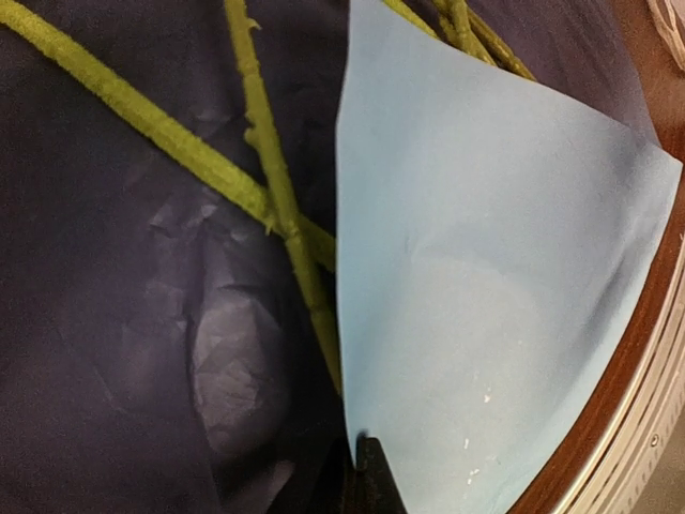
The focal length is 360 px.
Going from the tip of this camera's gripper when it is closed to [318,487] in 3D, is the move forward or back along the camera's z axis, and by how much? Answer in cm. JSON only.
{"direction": "back", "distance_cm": 2.5}

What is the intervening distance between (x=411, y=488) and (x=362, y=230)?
8.1 cm

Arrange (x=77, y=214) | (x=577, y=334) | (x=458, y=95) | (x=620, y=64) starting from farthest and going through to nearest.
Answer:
(x=620, y=64) > (x=577, y=334) > (x=458, y=95) > (x=77, y=214)

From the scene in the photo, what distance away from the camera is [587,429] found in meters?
0.145

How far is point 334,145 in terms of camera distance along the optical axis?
0.294ft

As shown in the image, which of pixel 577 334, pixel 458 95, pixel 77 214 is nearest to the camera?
pixel 77 214

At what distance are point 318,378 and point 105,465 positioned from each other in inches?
2.52

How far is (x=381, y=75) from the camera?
93mm

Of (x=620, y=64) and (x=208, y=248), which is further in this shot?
(x=620, y=64)

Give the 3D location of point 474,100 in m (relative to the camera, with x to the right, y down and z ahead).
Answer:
(0.041, -0.055, 0.106)

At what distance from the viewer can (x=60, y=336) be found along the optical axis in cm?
6.7

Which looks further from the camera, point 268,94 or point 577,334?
point 577,334

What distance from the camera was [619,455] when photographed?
0.163 m

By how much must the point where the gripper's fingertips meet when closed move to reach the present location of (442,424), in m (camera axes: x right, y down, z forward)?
(0.027, -0.005, 0.009)

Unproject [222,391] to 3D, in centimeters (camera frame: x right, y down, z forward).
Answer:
(-3.2, 3.0, 8.2)

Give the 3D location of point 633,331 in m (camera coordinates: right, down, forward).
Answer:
(0.163, 0.037, 0.162)

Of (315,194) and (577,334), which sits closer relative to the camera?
(315,194)

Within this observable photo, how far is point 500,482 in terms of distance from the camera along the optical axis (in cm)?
11.6

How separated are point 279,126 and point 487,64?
8.0cm

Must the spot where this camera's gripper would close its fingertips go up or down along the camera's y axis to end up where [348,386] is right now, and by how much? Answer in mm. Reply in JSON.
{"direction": "up", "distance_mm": 23}

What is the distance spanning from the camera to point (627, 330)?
0.159 metres

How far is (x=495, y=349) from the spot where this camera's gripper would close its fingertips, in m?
0.056

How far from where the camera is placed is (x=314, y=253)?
3.47 inches

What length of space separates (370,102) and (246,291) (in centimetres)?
6.0

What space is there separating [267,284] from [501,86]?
4.14 inches

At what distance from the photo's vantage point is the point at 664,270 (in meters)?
0.181

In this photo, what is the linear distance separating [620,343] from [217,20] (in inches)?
8.93
